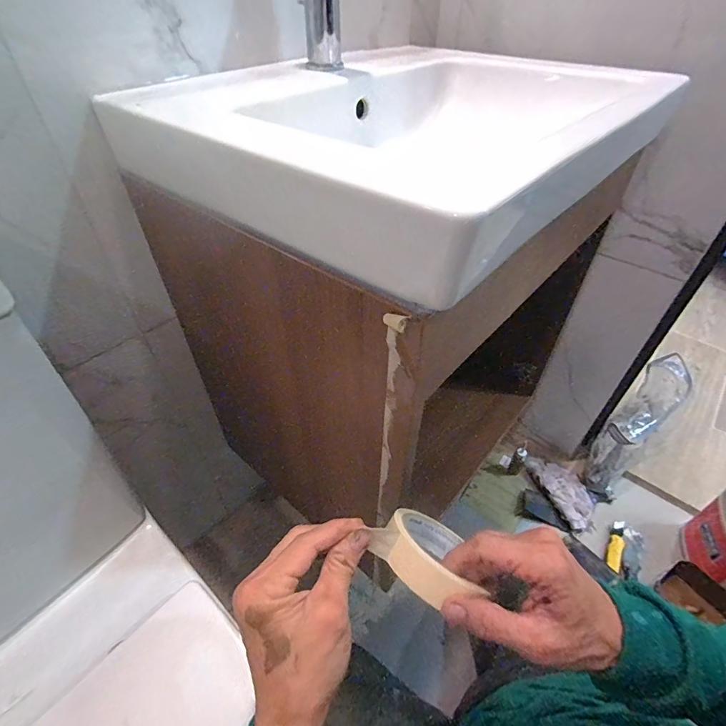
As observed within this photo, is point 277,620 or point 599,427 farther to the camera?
point 599,427

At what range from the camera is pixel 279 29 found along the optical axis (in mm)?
534

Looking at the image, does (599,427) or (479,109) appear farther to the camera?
(599,427)

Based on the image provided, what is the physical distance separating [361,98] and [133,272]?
1.249 feet

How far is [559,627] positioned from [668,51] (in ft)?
2.601

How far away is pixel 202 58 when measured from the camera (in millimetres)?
480

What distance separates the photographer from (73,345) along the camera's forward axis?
525 millimetres

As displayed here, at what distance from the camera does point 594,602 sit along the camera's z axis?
26.5 centimetres

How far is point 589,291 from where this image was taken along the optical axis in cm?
83.1

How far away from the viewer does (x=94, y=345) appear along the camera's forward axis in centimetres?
55.0

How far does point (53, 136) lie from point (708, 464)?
1502 millimetres

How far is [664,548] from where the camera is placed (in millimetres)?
913

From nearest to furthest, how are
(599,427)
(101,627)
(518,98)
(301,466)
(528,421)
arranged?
(101,627) < (518,98) < (301,466) < (599,427) < (528,421)

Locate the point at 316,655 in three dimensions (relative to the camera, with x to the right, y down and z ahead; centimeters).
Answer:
(-2.8, 17.2, 23.7)

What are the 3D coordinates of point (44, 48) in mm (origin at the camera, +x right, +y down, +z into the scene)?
(-298, -294, 377)

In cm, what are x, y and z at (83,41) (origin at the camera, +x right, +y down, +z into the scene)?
(-27.4, -31.5, 39.5)

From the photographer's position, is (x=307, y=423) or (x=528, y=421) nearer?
(x=307, y=423)

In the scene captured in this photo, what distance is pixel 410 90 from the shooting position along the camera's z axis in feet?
1.915

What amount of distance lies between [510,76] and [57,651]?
0.940 m

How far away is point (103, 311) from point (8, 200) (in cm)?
16.4

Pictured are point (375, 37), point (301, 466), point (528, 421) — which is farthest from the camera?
point (528, 421)

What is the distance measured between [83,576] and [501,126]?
0.859 metres

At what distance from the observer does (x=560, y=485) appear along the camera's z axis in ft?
3.299
